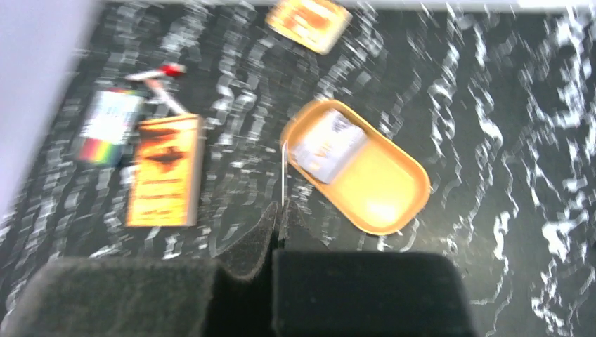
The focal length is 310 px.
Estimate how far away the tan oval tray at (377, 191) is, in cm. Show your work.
Physical size ≈ 19.9 cm
Edges: (300, 111), (411, 217)
Size in the image = √((411 - 300)² + (217 - 111)²) = 153 px
Depth = focal length × physical size / size in the image = 310 × 19.9 / 153 = 40.3 cm
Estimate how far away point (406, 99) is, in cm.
41.6
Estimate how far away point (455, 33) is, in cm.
41.9
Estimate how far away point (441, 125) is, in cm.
39.4
